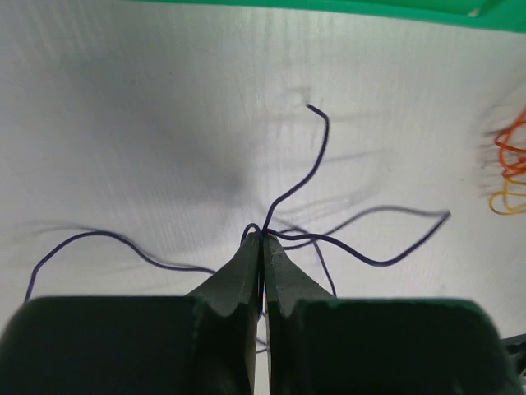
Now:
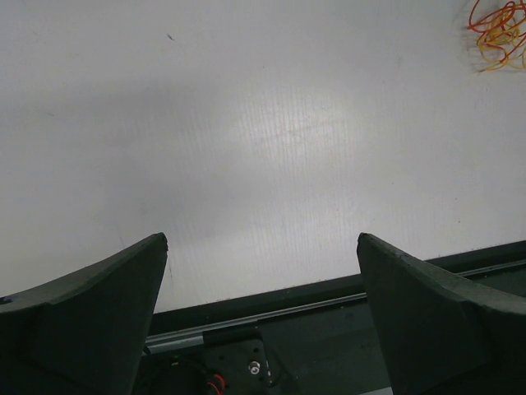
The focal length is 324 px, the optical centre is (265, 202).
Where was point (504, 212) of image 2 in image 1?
hidden
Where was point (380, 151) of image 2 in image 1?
hidden
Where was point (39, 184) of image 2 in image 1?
out of view
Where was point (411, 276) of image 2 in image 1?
on the gripper
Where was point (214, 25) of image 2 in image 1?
out of view
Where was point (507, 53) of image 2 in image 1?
out of view
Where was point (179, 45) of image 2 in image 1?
out of view
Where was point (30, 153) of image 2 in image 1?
out of view
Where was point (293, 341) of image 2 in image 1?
out of view
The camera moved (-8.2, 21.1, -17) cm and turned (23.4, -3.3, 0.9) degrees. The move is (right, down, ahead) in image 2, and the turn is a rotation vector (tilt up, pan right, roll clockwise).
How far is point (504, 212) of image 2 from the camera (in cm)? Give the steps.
In image 1: hidden, so can't triangulate
Depth by eye ≈ 38.7 cm
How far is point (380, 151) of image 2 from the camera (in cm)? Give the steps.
In image 1: hidden, so can't triangulate
Depth by eye ≈ 34.5 cm
